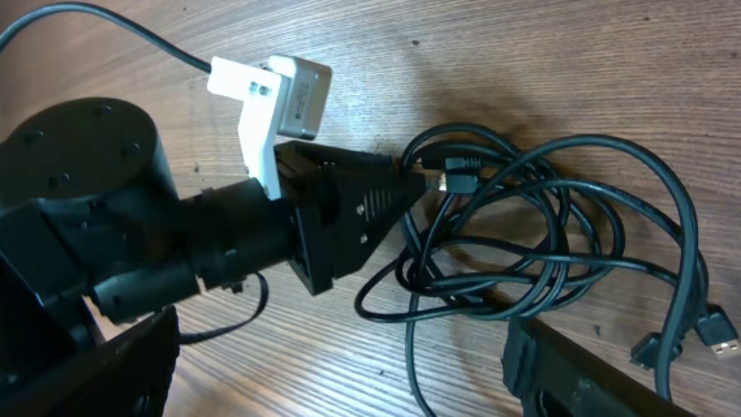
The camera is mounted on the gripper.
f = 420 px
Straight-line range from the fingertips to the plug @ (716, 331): 8.7 inches.
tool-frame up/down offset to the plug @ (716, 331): Down 3.3 inches.
